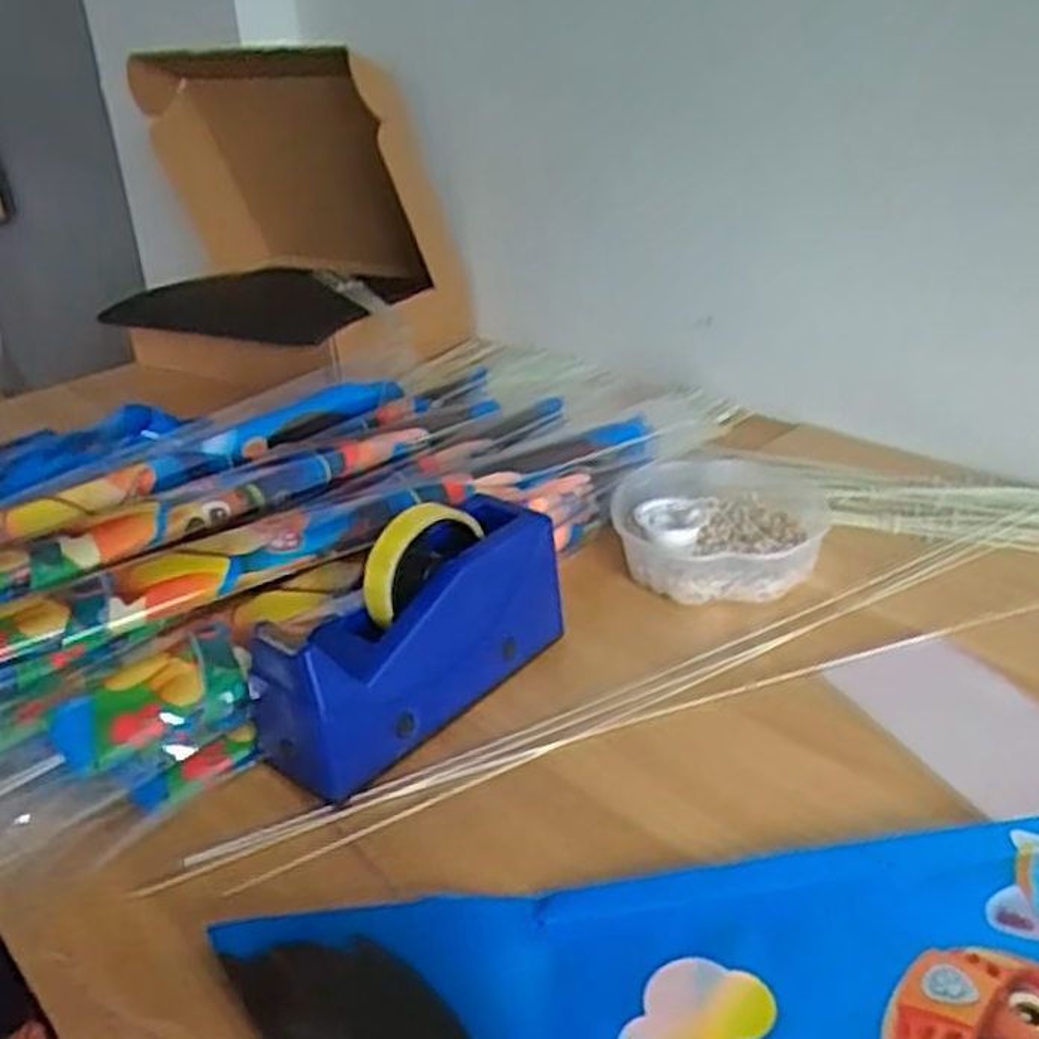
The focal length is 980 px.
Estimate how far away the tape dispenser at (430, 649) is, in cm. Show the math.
Opposite edges: (258, 746), (556, 555)
Physical size ≈ 21.0 cm
Apparent size = √((556 - 258)² + (746 - 555)²) = 354 px
Depth = focal length × physical size / apparent size = 980 × 21.0 / 354 = 58.1 cm
